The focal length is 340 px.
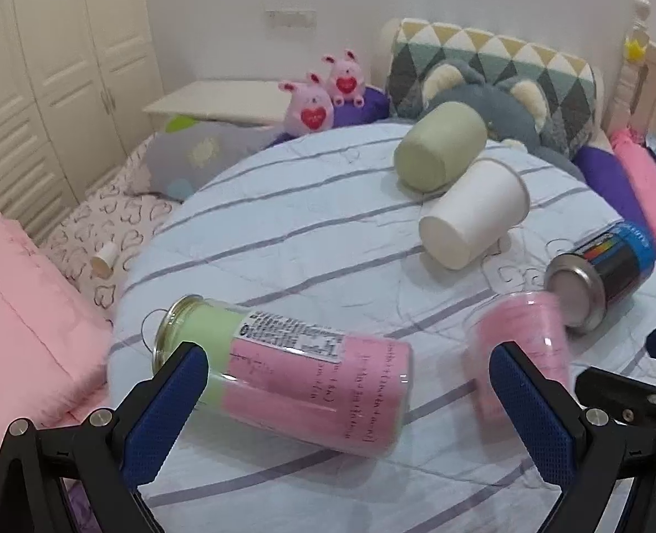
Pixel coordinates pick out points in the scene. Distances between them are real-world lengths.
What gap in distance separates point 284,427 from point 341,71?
2.953ft

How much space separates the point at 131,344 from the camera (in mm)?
232

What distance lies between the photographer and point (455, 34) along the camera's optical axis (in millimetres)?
832

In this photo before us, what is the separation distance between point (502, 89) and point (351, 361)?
0.913 meters

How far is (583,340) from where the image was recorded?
21.1cm

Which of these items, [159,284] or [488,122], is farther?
[488,122]

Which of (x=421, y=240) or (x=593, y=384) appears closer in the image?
(x=593, y=384)

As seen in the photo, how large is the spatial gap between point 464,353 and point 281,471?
14.4cm

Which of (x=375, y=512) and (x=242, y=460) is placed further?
(x=242, y=460)

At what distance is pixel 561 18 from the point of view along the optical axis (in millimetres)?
684

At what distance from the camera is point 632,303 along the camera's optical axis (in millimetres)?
226

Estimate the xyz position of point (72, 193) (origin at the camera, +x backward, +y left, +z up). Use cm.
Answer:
(-139.2, 134.6, 35.4)

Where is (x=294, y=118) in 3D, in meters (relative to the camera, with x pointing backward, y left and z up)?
(-0.693, 0.075, 0.320)

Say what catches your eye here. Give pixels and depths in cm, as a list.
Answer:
- bench (299, 519): 15.2 cm
- tall pink-and-green canister (282, 370): 15.6 cm

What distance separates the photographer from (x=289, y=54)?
125.4 cm

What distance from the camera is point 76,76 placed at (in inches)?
45.07

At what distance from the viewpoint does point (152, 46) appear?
4.853 feet

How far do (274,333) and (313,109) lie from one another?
63.1 centimetres
